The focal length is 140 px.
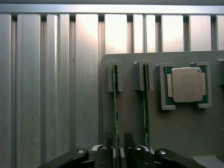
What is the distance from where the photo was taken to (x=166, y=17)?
0.632 feet

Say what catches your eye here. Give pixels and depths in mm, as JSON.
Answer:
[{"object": "ribbed aluminium table", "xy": [42, 87], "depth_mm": 186}, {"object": "square silver processor chip", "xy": [186, 85], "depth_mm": 169}, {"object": "grey holder", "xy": [175, 136], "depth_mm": 181}]

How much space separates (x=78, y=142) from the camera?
18.4 centimetres

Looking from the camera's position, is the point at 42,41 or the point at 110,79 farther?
the point at 42,41

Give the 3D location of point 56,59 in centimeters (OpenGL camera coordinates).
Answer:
(-7.6, 3.5, -18.8)

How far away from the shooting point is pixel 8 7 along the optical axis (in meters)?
0.187

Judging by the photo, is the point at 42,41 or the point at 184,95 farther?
the point at 42,41

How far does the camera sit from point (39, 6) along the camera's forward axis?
18.8 centimetres

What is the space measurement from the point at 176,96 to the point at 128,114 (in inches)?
2.49

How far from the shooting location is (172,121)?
0.181 metres

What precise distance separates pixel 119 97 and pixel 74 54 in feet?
0.278

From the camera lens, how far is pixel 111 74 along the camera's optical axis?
0.529 feet

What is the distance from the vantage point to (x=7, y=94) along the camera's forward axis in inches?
7.25

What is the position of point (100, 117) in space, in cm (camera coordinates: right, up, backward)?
(-1.5, -4.3, -18.7)

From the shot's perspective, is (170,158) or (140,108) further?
(140,108)

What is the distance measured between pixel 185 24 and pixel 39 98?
23.1 centimetres

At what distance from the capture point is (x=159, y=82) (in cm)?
17.8
